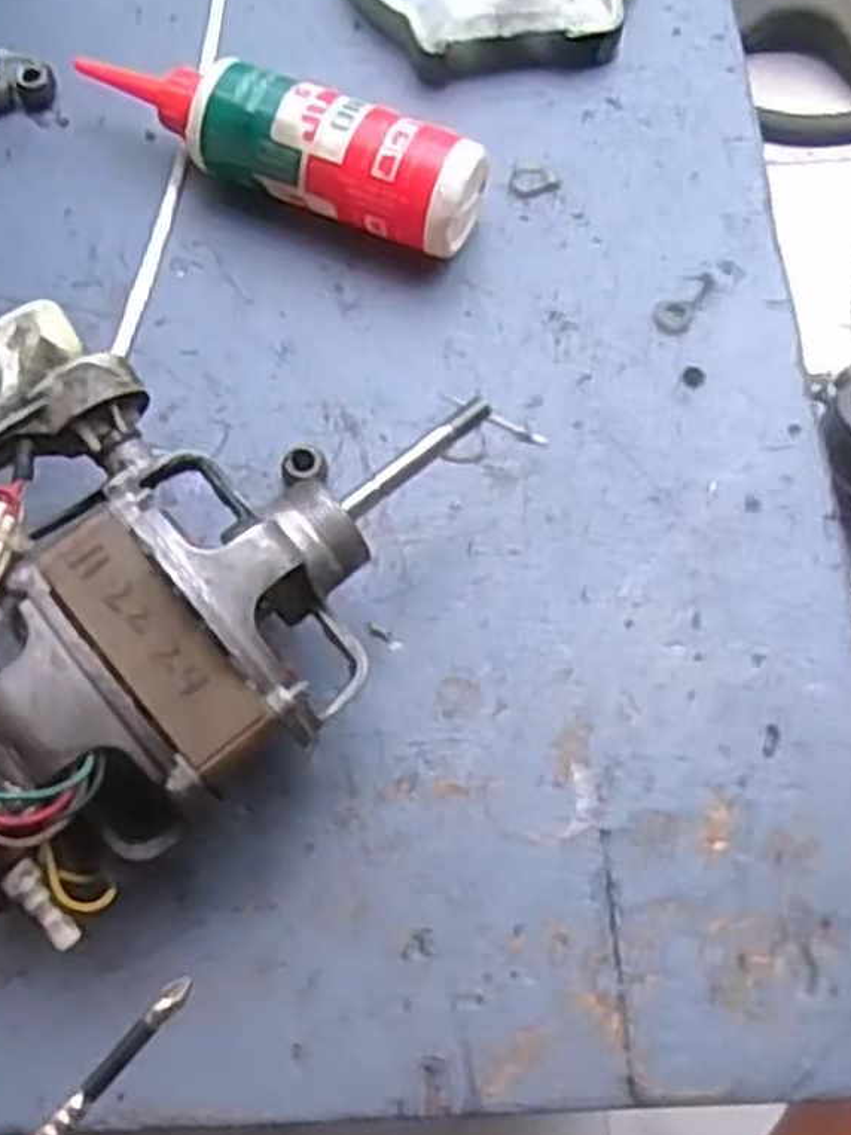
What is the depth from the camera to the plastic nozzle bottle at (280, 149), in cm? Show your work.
Edge pixels: (74, 62), (479, 214)
Real size across the line of sight ≈ 15.8 cm
Apparent size = sqrt((479 - 74)^2 + (214 - 62)^2) = 433 px
Focal length ≈ 1130 px
Depth = focal length * real size / apparent size = 1130 * 15.8 / 433 = 41.2 cm
